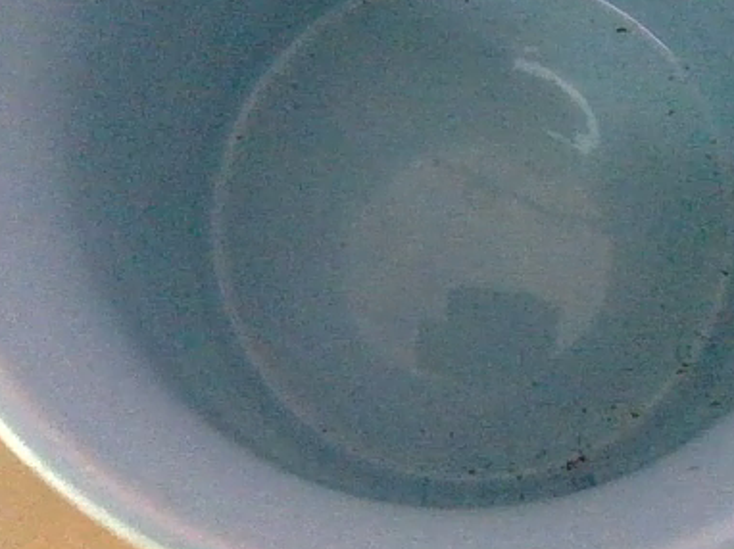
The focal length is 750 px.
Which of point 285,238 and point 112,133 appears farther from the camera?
point 285,238

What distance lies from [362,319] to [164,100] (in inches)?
1.99

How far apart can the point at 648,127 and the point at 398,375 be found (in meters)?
0.061

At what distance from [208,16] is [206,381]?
0.171 feet

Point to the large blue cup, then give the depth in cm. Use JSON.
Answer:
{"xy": [448, 244], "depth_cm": 13.3}

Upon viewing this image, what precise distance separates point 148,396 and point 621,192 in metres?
0.089

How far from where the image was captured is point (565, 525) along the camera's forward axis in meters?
0.051

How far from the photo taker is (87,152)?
0.281 feet

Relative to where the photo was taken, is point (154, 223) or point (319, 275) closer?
point (154, 223)

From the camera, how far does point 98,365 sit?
0.066 metres

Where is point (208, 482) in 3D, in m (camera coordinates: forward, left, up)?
(0.058, 0.012, -0.016)

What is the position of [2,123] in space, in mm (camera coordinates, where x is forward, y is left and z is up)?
(71, 32, 13)

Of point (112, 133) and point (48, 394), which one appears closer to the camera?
point (48, 394)

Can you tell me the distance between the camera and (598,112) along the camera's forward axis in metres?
0.127

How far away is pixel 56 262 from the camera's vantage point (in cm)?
7.2

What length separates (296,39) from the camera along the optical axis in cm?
13.7

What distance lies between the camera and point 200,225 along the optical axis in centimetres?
12.8

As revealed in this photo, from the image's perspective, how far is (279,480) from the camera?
0.063 metres
